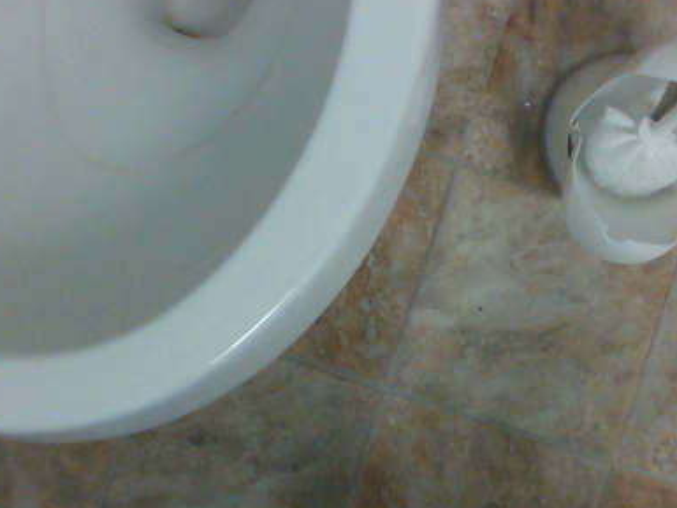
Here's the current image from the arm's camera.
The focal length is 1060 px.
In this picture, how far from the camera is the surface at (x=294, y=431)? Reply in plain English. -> The range from the camera to the surface at (x=294, y=431) is 87.0 centimetres.
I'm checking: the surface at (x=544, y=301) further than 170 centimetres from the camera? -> no
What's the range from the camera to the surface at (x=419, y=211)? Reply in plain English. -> The surface at (x=419, y=211) lies at roughly 87.6 centimetres from the camera.
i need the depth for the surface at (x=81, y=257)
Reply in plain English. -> In camera coordinates, the surface at (x=81, y=257) has a depth of 61.7 centimetres.
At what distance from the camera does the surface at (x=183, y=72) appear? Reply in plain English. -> The surface at (x=183, y=72) sits 73.3 centimetres from the camera.
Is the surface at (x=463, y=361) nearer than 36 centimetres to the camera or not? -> no
